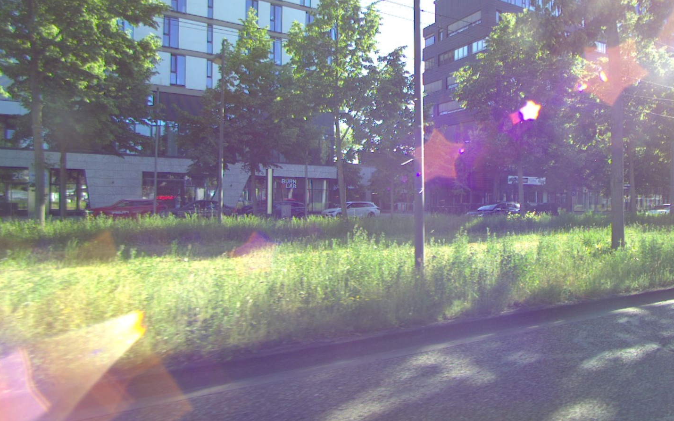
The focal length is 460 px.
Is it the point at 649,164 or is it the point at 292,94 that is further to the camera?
the point at 649,164

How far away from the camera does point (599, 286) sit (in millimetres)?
6266

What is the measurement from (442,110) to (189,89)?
114 feet

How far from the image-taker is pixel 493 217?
791 inches

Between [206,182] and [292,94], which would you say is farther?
[206,182]

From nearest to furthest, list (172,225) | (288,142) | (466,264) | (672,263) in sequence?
1. (466,264)
2. (672,263)
3. (172,225)
4. (288,142)

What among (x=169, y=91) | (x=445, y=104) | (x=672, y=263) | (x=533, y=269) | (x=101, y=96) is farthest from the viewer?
(x=445, y=104)

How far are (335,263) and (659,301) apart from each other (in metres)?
4.65

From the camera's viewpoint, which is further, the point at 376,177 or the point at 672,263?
the point at 376,177

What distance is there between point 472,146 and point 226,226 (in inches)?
1122

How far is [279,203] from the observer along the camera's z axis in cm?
3109

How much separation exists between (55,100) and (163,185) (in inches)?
975

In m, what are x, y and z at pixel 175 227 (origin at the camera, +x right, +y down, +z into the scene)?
(-4.59, 0.45, 13.69)

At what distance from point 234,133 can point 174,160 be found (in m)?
14.3

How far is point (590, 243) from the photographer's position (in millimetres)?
8719

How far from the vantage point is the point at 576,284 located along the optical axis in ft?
20.2

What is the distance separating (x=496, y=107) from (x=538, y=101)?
2.60 meters

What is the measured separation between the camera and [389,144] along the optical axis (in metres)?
31.4

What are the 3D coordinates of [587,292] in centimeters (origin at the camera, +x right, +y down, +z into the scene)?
(339, 106, 609)

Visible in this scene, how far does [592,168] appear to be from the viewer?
4013 centimetres

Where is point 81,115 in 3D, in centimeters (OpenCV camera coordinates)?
(-1176, -424, 2230)

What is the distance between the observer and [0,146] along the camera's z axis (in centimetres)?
3420

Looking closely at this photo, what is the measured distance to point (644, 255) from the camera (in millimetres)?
7750
